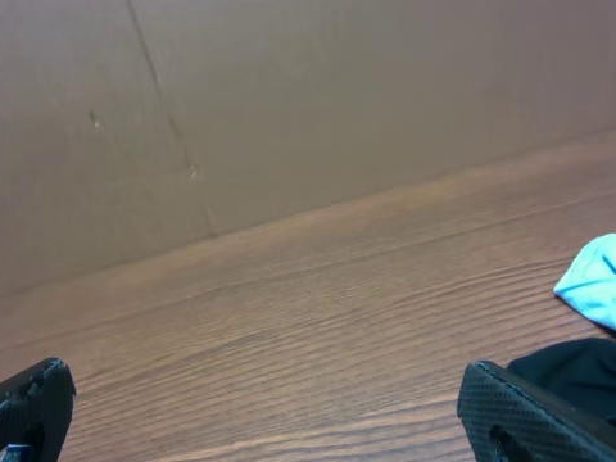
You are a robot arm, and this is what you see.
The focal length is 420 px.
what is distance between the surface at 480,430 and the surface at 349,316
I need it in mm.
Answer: 310 mm
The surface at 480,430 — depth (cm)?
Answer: 9.1 cm
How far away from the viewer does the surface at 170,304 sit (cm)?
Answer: 49.3 cm
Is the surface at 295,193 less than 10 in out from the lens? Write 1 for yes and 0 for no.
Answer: 0
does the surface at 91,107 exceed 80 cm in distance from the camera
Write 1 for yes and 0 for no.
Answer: 0
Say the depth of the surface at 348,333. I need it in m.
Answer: 0.380 m
